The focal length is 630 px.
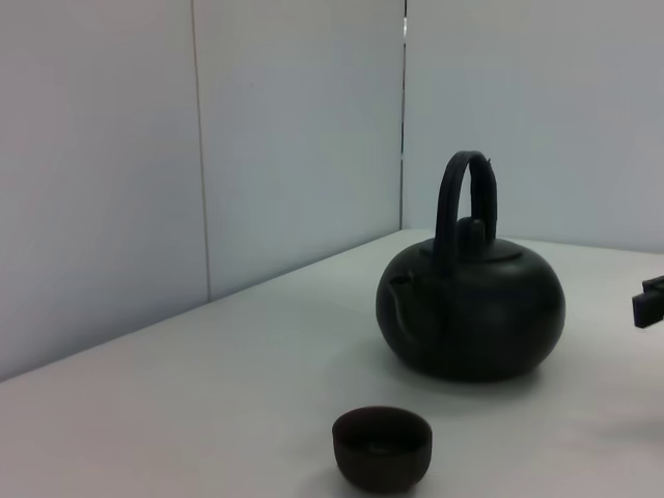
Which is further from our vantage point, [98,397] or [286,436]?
[98,397]

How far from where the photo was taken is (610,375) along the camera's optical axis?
1.504ft

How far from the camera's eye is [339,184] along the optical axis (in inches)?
32.62

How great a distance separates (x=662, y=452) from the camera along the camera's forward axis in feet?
1.175

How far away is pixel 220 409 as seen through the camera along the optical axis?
1.381ft

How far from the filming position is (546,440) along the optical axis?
14.75 inches

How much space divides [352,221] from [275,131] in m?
0.210

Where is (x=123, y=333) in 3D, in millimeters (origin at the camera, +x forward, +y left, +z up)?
(574, 182, -74)

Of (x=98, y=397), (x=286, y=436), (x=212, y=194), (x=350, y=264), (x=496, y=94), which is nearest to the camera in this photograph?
(x=286, y=436)

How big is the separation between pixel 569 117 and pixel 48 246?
64.5cm

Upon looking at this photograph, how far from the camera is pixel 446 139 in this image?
919mm

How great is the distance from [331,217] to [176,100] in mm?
298

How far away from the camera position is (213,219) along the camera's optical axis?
64.4 cm

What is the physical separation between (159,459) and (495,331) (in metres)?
0.223

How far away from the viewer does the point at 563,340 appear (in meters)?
0.523

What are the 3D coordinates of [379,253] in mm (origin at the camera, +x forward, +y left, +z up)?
(836, -72, -3)

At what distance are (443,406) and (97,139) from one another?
1.125 feet

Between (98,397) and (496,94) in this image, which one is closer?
(98,397)

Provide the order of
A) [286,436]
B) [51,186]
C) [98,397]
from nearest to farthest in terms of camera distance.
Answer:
[286,436] < [98,397] < [51,186]

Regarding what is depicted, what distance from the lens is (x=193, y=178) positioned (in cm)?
61.4

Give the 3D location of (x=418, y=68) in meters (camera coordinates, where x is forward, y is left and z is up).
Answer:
(0.914, -0.135, 0.263)

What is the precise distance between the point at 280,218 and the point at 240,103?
0.480 feet

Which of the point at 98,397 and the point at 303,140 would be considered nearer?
the point at 98,397
